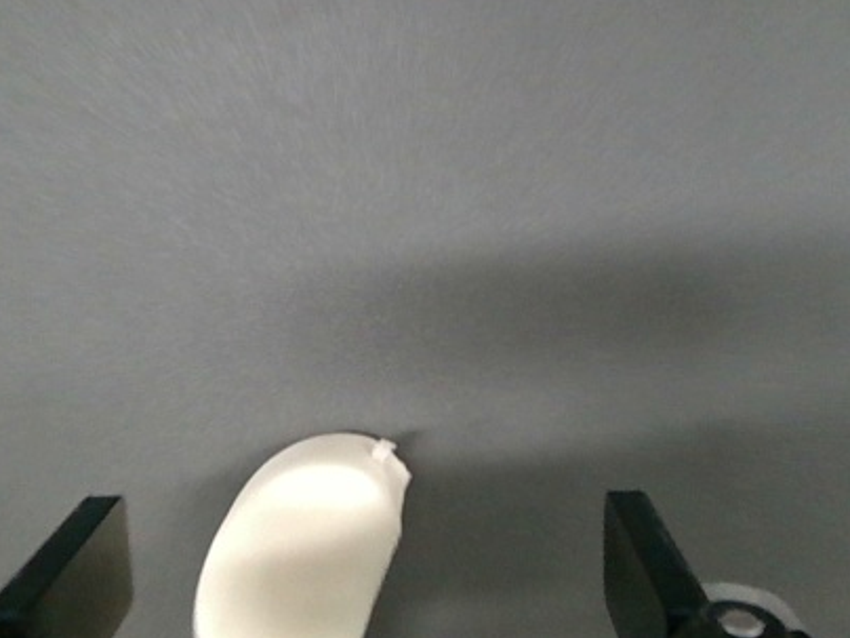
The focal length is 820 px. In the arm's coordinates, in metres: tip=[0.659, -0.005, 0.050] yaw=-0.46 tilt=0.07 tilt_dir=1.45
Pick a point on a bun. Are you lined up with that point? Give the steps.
Bun: at (299, 580)
Spot straight below the gripper: (383, 486)
Offset right in the picture: about -0.019 m
Offset up in the picture: about -0.018 m
Picture right, in the arm's axes = (cos(yaw), sin(yaw)) = (cos(-0.46), sin(-0.46)) = (0.896, -0.444)
Picture up, in the arm's axes = (-sin(yaw), cos(yaw)) = (0.444, 0.896)
Move = offset right * picture right + offset up * picture up = -0.019 * (0.896, -0.444) + (-0.018) * (0.444, 0.896) = (-0.025, -0.008) m
New position = tip + move = (0.659, -0.005) + (-0.025, -0.008) = (0.634, -0.013) m
Length of the move = sqrt((-0.025)^2 + (-0.008)^2) = 0.026 m
Lined up (within 0.02 m)? 0.026 >= 0.02, so no
